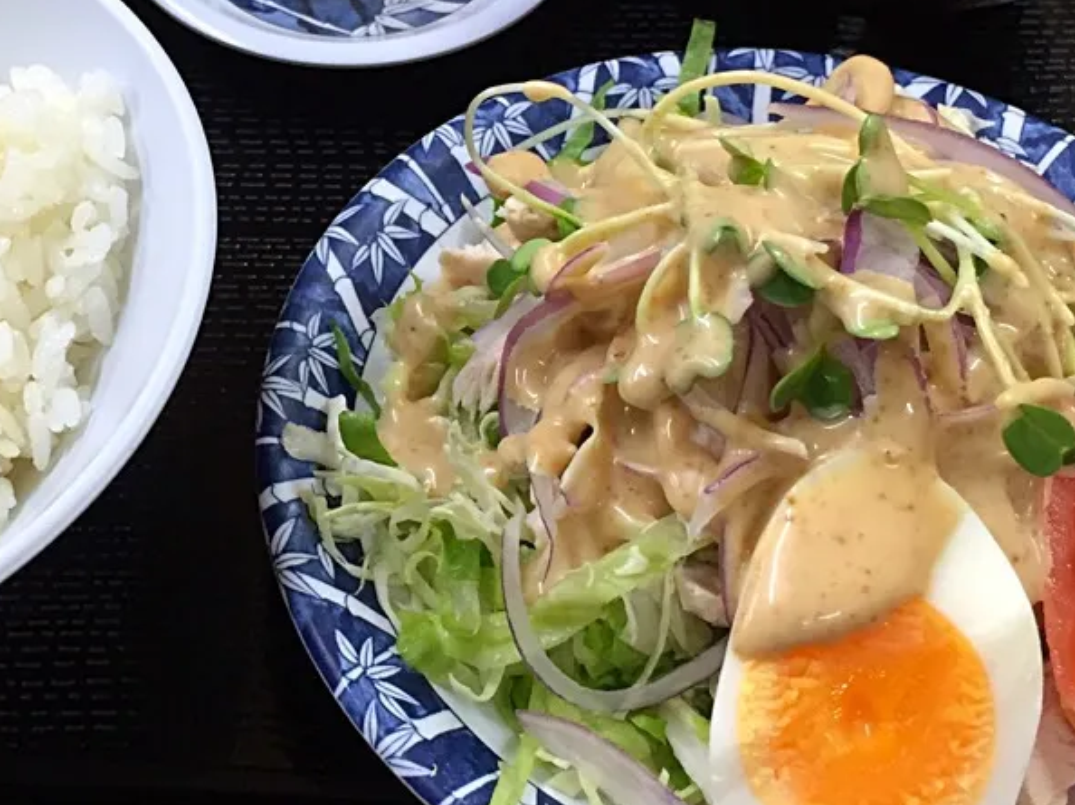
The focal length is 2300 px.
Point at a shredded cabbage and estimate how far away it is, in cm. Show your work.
Position in the image: (471, 612)
Opposite edges: (290, 427), (703, 804)
Size in the image = sqrt((703 - 290)**2 + (804 - 427)**2) = 559 px
Real size ~ 8.3 cm
Distance from the camera = focal length * real size / size in the image = 2300 * 8.3 / 559 = 34.2 cm
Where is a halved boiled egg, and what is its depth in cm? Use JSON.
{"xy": [884, 744], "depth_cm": 32.0}
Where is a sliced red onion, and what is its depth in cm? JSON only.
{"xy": [941, 149], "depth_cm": 36.1}
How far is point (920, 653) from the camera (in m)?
0.32
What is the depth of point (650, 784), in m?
0.33
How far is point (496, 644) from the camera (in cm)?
33.6
